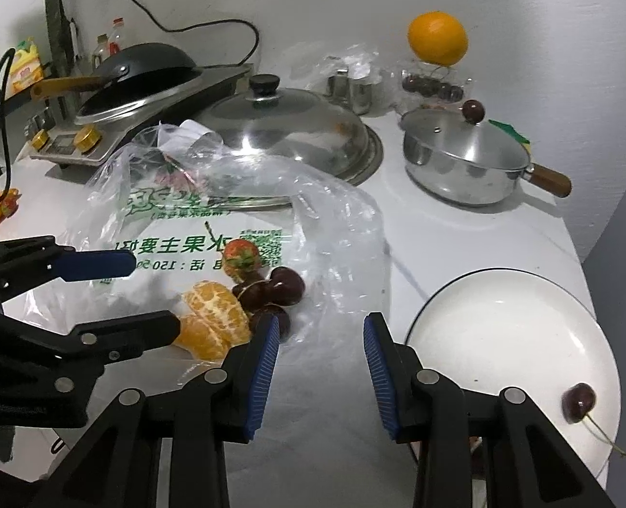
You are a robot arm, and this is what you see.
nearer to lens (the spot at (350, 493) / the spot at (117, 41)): The spot at (350, 493).
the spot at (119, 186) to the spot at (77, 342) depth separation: 15.9 cm.
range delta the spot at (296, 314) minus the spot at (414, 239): -7.2 cm.
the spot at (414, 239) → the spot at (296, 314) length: 14.0 cm.
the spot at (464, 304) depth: 19.1 cm.
